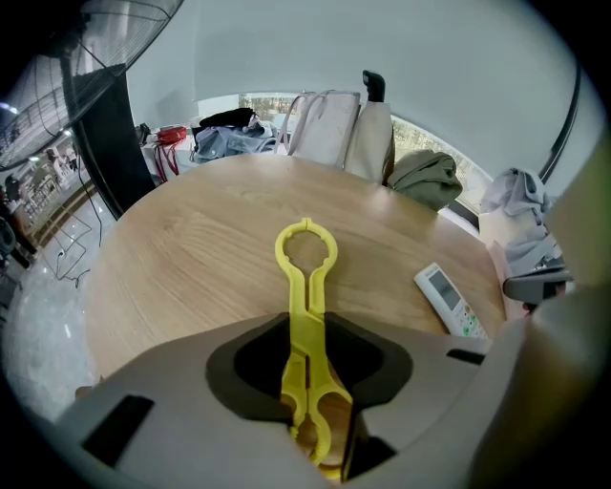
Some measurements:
the point at (408,171) depth beyond the point at (262,198) (cm): 7.4
depth to the point at (205,205) (cm): 17.7
direct distance the point at (262,198)–the point at (406,179) (cm): 32.1
closer one (the point at (274,209), the point at (263,177)): point at (274,209)
distance camera to the point at (406,179) (cm): 28.1
